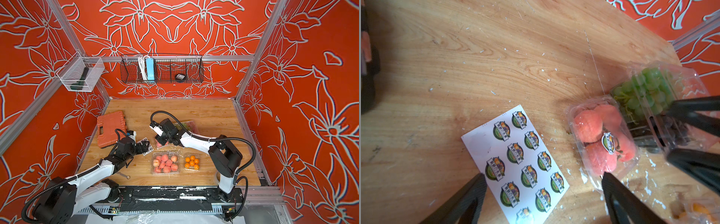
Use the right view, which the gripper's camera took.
1. Which side would I find the white sticker sheet at x=516, y=161 on relative to my fingers, left or right?
left
2. Figure out if the end effector must move up or down in its own image frame to point at the grape box at x=648, y=95.
up
3. How far the fingers are from the small peach box at x=594, y=124? [cm] Roughly is fine. Leave out the unit.
11
4. Would the grape box at x=648, y=95 remain out ahead of the end effector after it moves 10 cm forward? Return a boolean.
True
5. I need to center on the grape box at x=648, y=95. Shift left or right?
right
6. how far forward along the gripper's axis is the white sticker sheet at x=516, y=161 relative to the finger tips
[cm] Roughly is fine. Leave out the unit.
4
